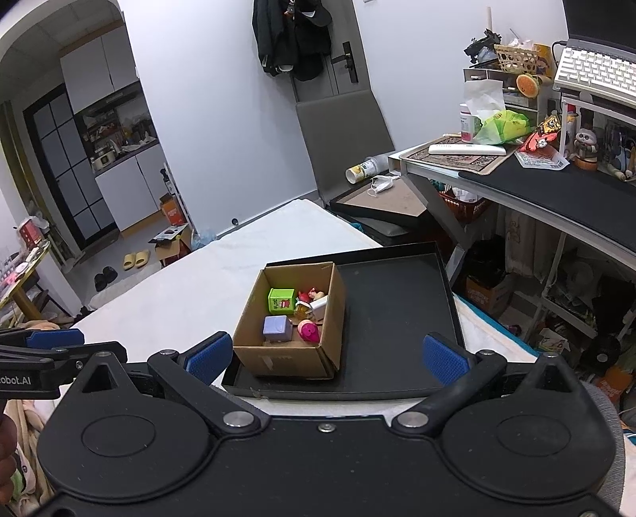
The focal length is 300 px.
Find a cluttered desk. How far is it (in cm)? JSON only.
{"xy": [557, 187], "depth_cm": 38.1}
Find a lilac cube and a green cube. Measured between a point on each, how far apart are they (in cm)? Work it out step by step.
Lilac cube: at (276, 328), depth: about 52.5 cm
Green cube: at (281, 300), depth: about 57.6 cm
Gap across the image: about 4.5 cm
Depth gap = 57.6 - 52.5 = 5.1 cm
Distance = sqrt(gap across the image^2 + depth gap^2) = sqrt(4.5^2 + 5.1^2) = 6.8 cm
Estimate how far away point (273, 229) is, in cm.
94.8
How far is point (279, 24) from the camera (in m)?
1.135
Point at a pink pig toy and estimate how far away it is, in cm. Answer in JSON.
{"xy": [309, 331], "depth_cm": 49.7}
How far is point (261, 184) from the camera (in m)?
1.923
